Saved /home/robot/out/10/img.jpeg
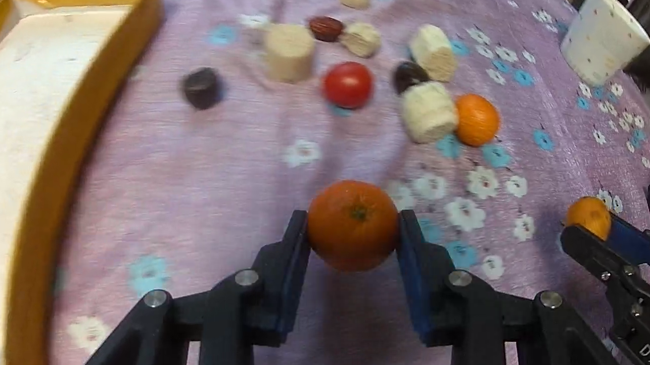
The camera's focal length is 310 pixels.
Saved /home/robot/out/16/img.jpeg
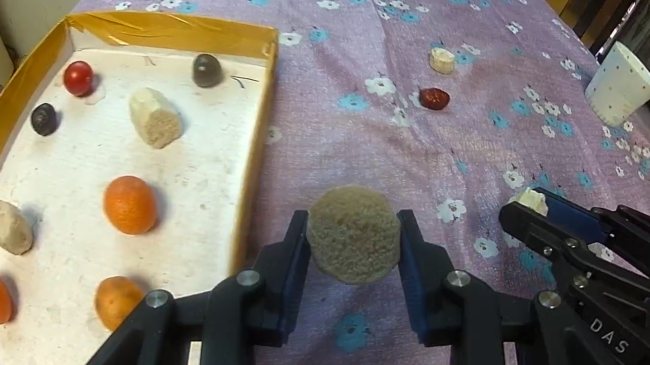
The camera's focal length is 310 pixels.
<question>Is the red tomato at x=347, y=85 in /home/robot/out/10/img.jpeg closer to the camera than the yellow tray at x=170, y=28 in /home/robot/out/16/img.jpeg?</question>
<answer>Yes</answer>
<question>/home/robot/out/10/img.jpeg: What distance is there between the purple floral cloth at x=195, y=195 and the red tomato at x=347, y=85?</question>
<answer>About 10.7 cm</answer>
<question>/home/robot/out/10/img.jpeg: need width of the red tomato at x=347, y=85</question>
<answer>About 3.1 cm</answer>
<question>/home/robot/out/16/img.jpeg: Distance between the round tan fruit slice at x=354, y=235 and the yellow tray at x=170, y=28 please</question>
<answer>About 23.6 cm</answer>
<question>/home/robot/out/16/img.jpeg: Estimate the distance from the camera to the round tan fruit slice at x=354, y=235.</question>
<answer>About 9.8 cm</answer>
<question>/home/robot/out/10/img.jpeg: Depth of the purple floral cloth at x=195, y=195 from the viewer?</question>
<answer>About 14.8 cm</answer>
